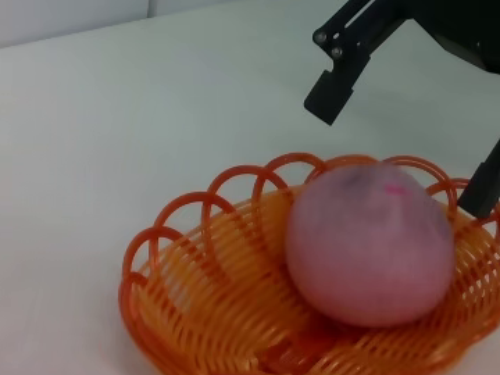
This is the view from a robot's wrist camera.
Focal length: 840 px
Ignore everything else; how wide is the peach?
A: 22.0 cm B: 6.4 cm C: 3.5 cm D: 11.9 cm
B: 6.4 cm
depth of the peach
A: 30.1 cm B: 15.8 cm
A: 30.1 cm
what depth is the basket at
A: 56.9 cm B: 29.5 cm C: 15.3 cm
B: 29.5 cm
